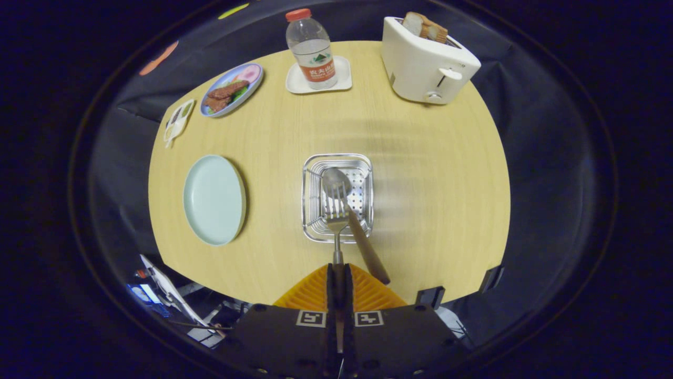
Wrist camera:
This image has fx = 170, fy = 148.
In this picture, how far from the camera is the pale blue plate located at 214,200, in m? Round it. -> 0.30 m
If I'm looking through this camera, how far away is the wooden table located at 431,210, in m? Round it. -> 0.28 m
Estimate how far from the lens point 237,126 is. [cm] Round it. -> 30 cm
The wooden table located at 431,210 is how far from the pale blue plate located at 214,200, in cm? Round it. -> 45 cm
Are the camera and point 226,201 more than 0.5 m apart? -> nope
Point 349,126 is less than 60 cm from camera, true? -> yep
